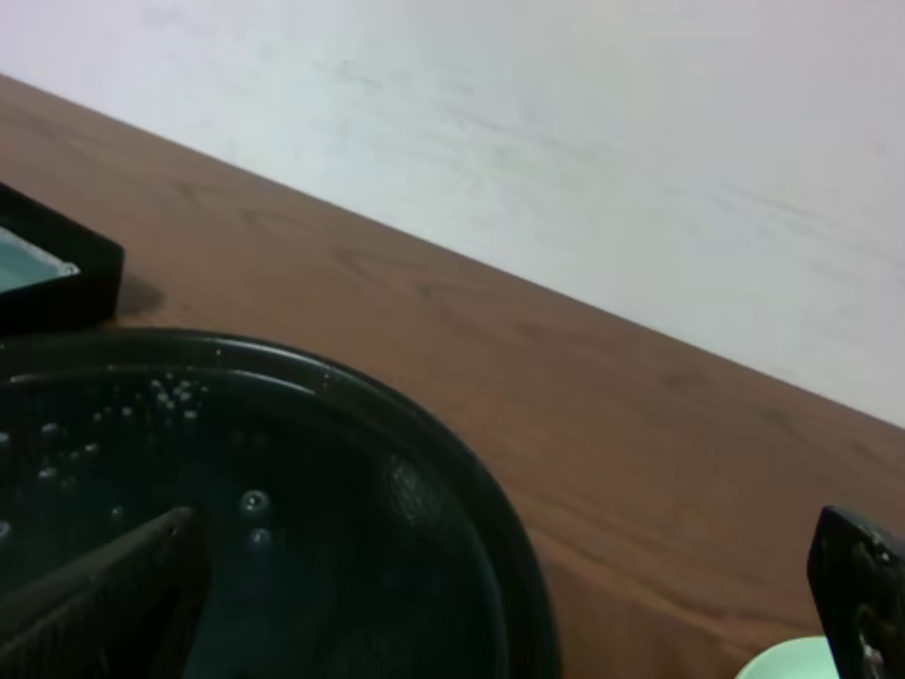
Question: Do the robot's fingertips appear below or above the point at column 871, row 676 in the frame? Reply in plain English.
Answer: In the frame, the robot's fingertips are above the point at column 871, row 676.

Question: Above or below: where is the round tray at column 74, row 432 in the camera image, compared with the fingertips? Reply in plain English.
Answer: In the camera image, the round tray at column 74, row 432 is above the fingertips.

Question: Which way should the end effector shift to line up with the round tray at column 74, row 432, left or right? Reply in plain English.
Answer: For the round tray, it's left.

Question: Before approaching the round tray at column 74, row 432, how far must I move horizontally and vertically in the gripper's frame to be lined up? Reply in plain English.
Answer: Go 0.221 metres to the left and 0.104 metres down.

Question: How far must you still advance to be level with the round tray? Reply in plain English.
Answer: 0.192 metres.

